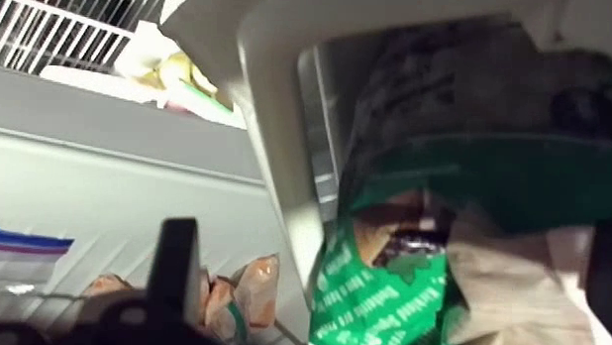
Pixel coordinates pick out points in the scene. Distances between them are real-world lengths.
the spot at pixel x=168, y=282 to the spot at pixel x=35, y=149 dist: 19 in
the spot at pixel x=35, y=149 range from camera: 22 in
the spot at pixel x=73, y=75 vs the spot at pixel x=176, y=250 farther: the spot at pixel x=73, y=75
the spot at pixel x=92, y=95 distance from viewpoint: 25 in
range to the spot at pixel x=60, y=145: 23 in
